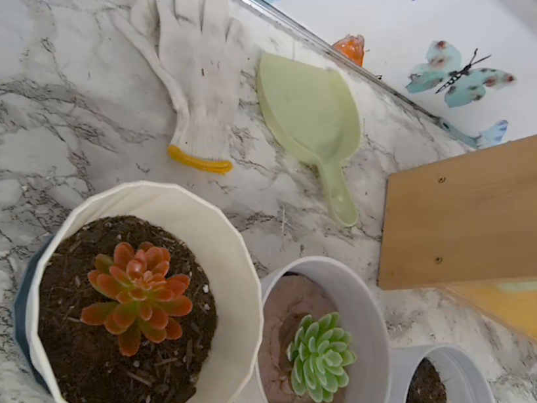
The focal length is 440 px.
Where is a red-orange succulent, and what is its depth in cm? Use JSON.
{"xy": [138, 293], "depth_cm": 25.8}
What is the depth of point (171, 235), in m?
0.32
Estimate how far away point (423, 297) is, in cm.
57.2
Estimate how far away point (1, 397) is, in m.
0.31
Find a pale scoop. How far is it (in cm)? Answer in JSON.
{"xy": [311, 109], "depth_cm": 53.4}
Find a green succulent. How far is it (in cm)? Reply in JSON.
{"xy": [321, 356], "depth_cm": 31.7}
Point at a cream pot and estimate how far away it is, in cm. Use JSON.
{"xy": [236, 293], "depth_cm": 30.2}
